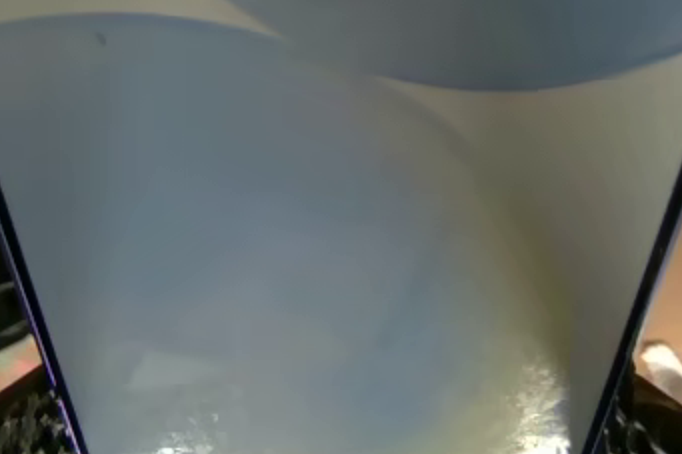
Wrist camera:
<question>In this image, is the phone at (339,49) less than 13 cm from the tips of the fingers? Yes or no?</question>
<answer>yes</answer>
